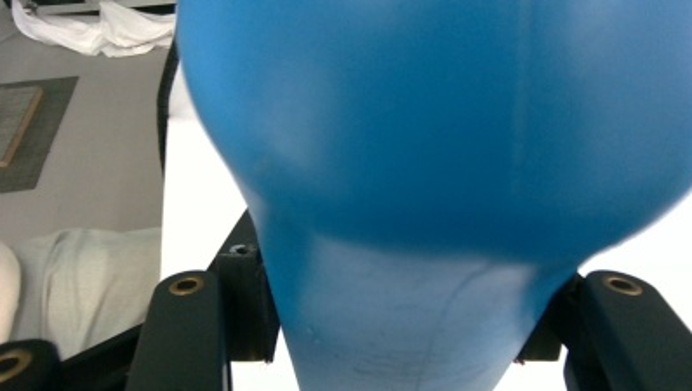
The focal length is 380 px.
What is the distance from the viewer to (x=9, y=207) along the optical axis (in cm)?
108.1

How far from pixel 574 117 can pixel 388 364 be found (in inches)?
2.04

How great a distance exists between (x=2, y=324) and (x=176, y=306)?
417 millimetres

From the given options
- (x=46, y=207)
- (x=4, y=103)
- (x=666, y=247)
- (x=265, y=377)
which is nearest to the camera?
(x=265, y=377)

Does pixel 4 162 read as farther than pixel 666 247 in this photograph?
Yes

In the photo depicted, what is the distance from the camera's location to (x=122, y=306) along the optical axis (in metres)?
0.410

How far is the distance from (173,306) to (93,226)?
1.200 m

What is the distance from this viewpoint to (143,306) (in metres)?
0.417

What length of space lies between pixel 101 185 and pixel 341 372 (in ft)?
4.248

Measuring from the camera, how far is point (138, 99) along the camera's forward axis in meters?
1.379

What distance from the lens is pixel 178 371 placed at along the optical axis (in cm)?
5.0

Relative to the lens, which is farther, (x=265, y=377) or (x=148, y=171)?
(x=148, y=171)

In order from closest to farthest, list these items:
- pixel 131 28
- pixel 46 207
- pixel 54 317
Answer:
pixel 54 317, pixel 46 207, pixel 131 28

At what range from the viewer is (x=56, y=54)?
61.26 inches

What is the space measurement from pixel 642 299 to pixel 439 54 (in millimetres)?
61

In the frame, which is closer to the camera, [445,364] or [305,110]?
[305,110]

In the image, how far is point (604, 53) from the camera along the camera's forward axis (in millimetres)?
39

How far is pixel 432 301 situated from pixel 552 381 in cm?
24.4

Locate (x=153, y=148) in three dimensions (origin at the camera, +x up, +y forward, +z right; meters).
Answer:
(0.153, 1.222, -0.625)

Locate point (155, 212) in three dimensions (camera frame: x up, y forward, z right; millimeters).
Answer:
(-50, 1078, -546)

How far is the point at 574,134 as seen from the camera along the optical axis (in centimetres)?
4.1

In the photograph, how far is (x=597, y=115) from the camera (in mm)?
41

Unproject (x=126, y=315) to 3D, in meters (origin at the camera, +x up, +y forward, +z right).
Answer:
(-0.131, 0.410, -0.241)
